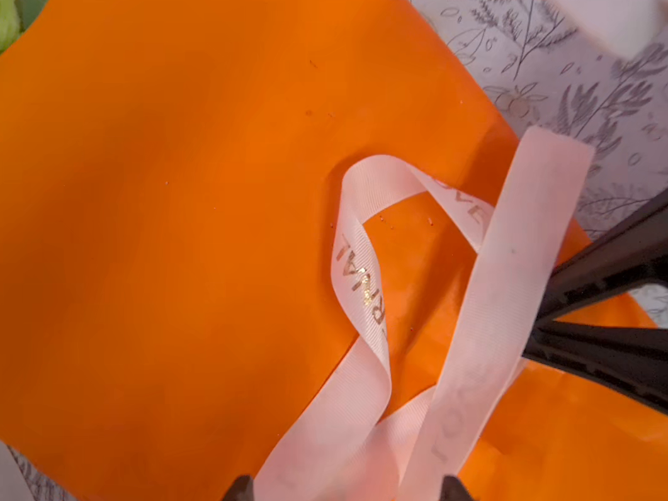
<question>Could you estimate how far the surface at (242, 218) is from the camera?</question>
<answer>Around 18.2 centimeters.</answer>
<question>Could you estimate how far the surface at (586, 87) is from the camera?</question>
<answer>Around 21.8 centimeters.</answer>
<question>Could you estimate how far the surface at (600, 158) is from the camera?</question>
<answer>Around 20.9 centimeters.</answer>
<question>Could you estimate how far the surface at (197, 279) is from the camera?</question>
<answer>Around 17.4 centimeters.</answer>
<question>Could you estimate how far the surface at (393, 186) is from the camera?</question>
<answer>Around 18.4 centimeters.</answer>
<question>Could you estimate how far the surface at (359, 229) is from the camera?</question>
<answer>Around 17.3 centimeters.</answer>
